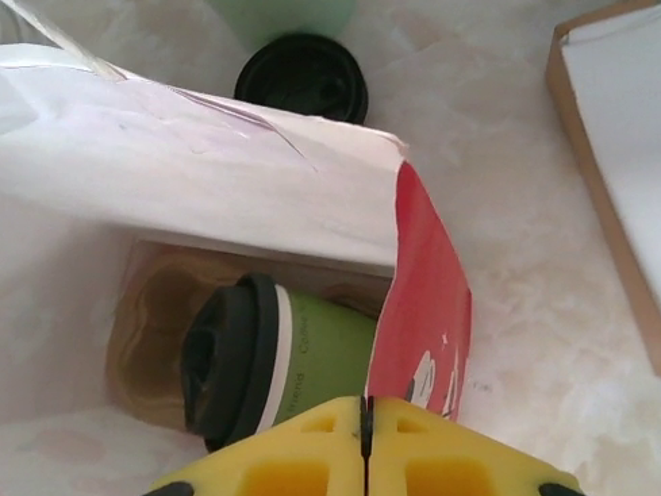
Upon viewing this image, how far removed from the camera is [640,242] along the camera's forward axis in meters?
0.265

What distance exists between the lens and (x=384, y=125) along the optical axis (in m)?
0.372

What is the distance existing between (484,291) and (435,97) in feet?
0.451

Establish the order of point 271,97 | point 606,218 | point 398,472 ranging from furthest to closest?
1. point 271,97
2. point 606,218
3. point 398,472

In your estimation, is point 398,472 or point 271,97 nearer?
point 398,472

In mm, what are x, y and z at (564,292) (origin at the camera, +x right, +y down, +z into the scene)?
(145, 28, 321)

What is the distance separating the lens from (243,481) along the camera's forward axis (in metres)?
0.068

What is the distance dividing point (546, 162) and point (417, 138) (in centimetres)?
8.8

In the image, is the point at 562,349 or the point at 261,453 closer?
the point at 261,453

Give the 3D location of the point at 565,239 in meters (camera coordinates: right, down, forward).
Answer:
(0.148, -0.005, 0.325)

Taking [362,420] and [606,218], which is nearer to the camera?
[362,420]

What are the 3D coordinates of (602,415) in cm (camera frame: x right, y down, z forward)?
(16.0, 9.9, 30.5)

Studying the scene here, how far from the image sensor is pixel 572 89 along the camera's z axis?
0.932 feet

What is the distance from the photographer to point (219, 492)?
64 mm

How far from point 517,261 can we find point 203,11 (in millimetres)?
316

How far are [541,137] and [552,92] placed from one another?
0.030 m

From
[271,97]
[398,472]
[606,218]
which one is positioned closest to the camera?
[398,472]

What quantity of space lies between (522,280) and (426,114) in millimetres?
131

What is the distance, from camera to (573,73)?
28.4 centimetres

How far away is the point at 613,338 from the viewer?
30.9cm

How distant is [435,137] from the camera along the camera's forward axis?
35.9cm

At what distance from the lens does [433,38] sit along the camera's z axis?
37.0 centimetres

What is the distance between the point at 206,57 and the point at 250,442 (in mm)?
401
